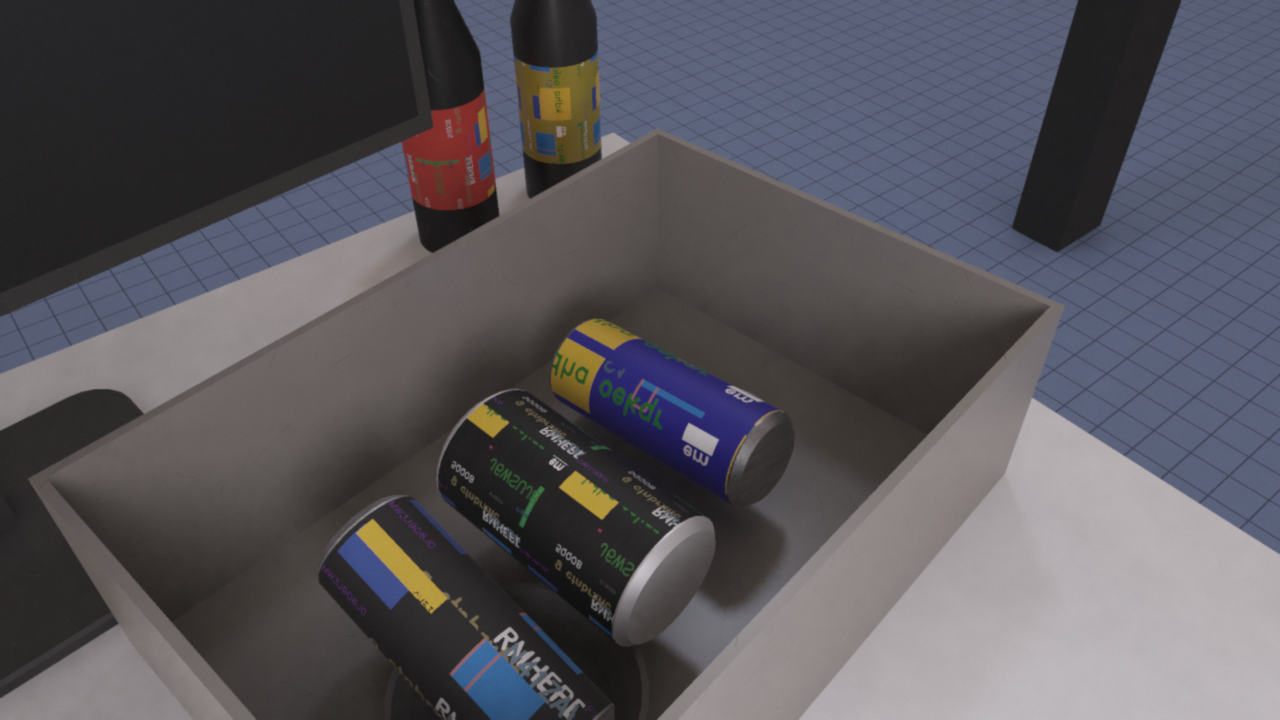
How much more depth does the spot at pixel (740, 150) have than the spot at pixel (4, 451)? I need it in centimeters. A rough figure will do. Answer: 144 cm
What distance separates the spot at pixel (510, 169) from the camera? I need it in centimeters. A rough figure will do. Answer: 195 cm
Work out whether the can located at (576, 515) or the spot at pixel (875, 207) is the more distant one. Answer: the spot at pixel (875, 207)
